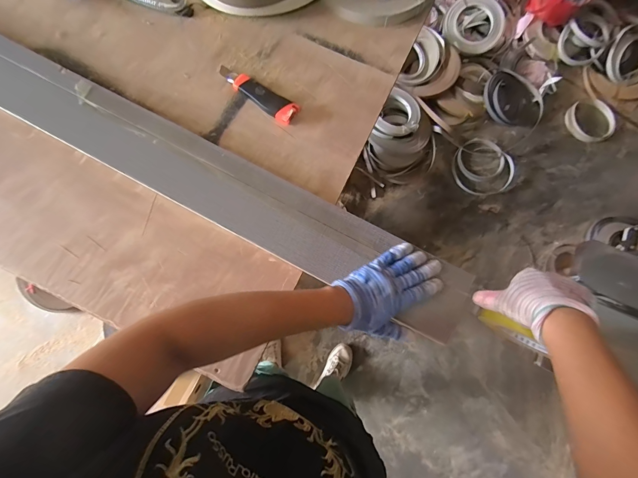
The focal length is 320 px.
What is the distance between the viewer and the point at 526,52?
65.56 inches

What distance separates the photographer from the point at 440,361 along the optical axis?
4.435 feet

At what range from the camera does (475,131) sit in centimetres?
162.8

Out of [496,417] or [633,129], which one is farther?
[633,129]

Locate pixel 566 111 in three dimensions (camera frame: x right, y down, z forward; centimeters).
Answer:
(130.4, -67.0, 167.1)

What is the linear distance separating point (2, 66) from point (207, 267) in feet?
2.64

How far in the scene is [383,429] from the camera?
4.274 feet

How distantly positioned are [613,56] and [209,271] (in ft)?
7.43

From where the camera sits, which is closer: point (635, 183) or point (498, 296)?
point (498, 296)

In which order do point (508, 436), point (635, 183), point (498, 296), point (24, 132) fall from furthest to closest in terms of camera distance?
1. point (635, 183)
2. point (508, 436)
3. point (24, 132)
4. point (498, 296)

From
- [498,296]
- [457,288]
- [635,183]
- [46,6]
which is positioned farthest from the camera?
[635,183]

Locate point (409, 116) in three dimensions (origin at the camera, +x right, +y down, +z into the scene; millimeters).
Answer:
(453, -614, 1586)

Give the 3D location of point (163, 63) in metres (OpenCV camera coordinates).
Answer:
(-0.302, -0.342, 0.620)

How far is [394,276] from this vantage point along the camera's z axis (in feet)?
1.52

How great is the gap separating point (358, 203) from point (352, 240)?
1061 mm

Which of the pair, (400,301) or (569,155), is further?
(569,155)

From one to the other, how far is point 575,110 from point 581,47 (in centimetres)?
34.7

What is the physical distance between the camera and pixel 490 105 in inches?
62.93

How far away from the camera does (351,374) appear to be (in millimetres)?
1360

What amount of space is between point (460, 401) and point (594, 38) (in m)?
1.95

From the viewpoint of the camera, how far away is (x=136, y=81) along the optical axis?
2.008 ft

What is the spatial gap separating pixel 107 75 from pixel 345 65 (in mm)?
462

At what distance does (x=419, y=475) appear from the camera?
127.3cm
